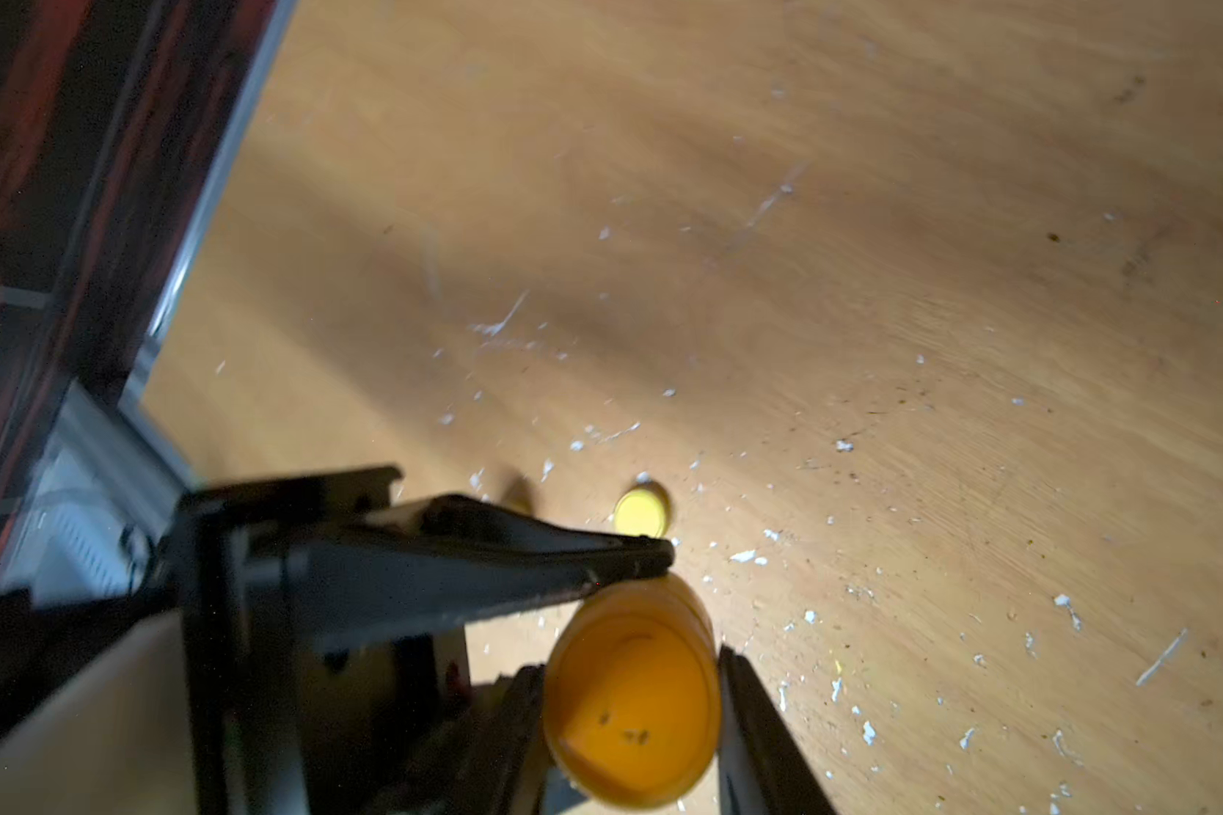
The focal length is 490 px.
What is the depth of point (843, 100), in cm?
27.5
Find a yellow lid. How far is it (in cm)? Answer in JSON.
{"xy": [643, 513], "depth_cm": 30.2}
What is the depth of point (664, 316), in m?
0.31
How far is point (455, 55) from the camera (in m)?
0.36
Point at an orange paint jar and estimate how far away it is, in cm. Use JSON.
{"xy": [633, 706], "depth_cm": 8.4}
